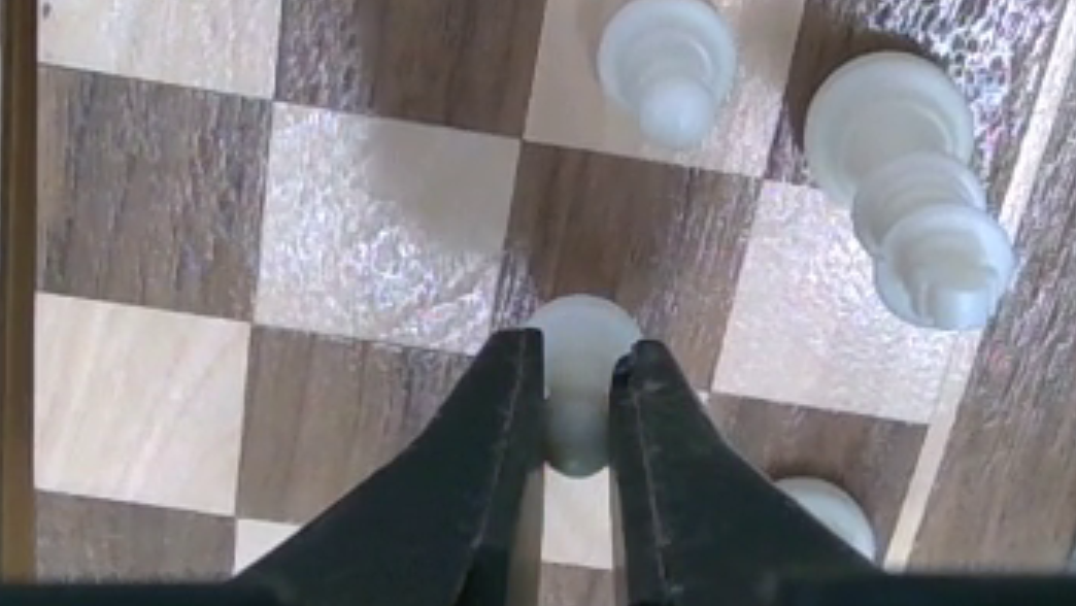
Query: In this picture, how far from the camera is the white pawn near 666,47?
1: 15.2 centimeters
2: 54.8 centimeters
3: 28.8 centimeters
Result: 1
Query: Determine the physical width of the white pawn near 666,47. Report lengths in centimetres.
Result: 1.6 centimeters.
